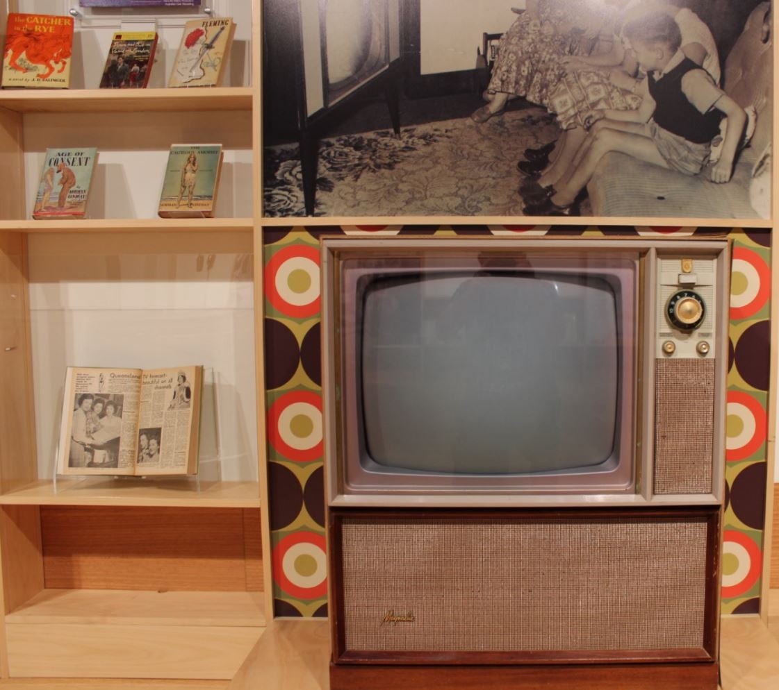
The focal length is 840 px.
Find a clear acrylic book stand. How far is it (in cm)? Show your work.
Pixel: (166, 480)
Opposite edges: (53, 492), (219, 433)
Apparent size = √((219 − 53)² + (492 − 433)²) = 176 px
Actual size ≈ 46.1 cm
Distance from the camera = focal length × actual size ÷ apparent size = 840 × 46.1 ÷ 176 = 220.0 cm
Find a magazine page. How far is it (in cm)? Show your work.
Pixel: (99, 421)
Opposite edges: (91, 474), (107, 368)
Apparent size = √((107 − 91)² + (474 − 368)²) = 107 px
Actual size ≈ 26.7 cm
Distance from the camera = focal length × actual size ÷ apparent size = 840 × 26.7 ÷ 107 = 209.6 cm
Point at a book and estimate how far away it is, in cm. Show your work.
Pixel: (130, 421)
Opposite edges: (60, 430), (199, 414)
Apparent size = √((199 − 60)² + (430 − 414)²) = 140 px
Actual size ≈ 35.0 cm
Distance from the camera = focal length × actual size ÷ apparent size = 840 × 35.0 ÷ 140 = 210.0 cm
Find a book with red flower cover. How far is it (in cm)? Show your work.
Pixel: (203, 53)
Opposite edges: (183, 86), (224, 17)
Apparent size = √((224 − 183)² + (86 − 17)²) = 80 px
Actual size ≈ 19.7 cm
Distance from the camera = focal length × actual size ÷ apparent size = 840 × 19.7 ÷ 80 = 206.8 cm
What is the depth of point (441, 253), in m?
1.69
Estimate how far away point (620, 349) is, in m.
1.70
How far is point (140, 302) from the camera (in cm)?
221.0
